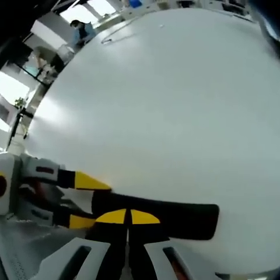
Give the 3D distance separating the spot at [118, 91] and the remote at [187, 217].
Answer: 23.9 centimeters
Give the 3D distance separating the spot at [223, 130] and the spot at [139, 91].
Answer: 15.2 centimeters
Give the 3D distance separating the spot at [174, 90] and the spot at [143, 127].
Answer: 7.8 centimeters
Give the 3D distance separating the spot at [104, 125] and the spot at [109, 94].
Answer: 8.0 centimeters
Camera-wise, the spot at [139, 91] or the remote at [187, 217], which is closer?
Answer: the remote at [187, 217]
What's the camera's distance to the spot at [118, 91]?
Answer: 23.5 centimeters
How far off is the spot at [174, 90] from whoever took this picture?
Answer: 17.9 centimeters
